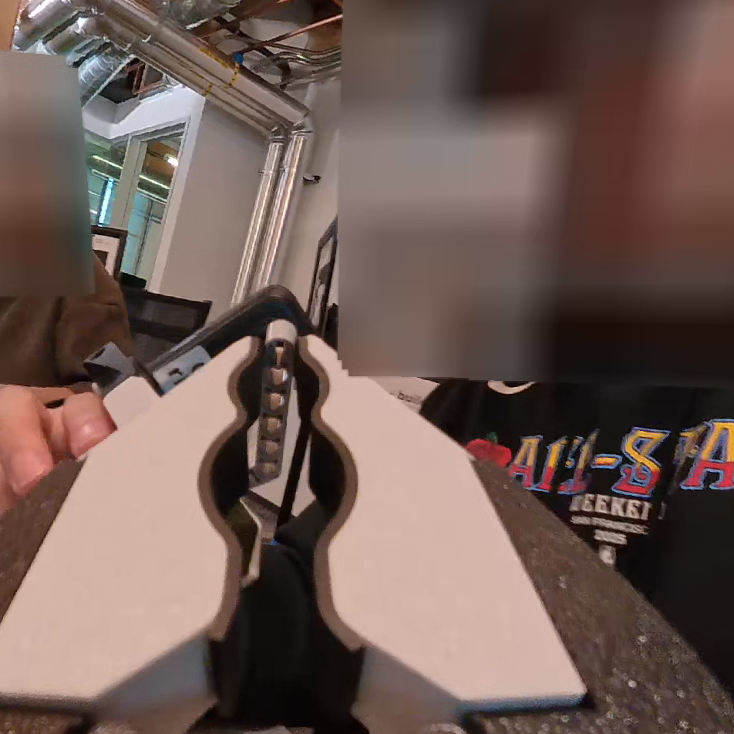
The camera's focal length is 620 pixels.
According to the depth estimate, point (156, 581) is 7.2 centimetres from the camera.
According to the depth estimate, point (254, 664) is 36.9 centimetres from the camera.
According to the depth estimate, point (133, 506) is 8.3 centimetres from the camera.
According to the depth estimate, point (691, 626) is 31.7 centimetres from the camera.
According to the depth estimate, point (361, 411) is 10.9 centimetres from the camera.
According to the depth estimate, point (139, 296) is 147.0 centimetres from the camera.
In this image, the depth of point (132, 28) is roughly 329.4 centimetres.
